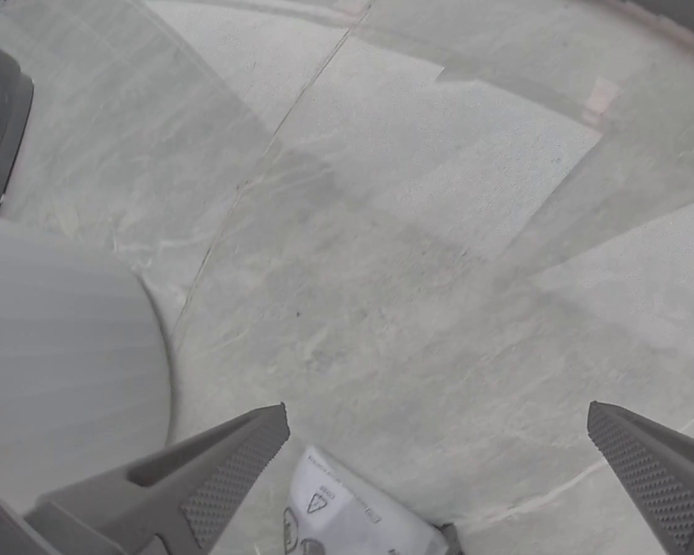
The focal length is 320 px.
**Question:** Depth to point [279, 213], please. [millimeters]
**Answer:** 204 mm

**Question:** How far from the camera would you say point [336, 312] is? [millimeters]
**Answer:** 189 mm

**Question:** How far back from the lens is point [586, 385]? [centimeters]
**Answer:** 14.1 cm

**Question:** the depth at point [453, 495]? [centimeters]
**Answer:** 16.0 cm

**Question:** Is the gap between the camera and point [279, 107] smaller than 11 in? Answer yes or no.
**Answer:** yes

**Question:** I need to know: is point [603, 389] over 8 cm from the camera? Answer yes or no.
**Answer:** yes

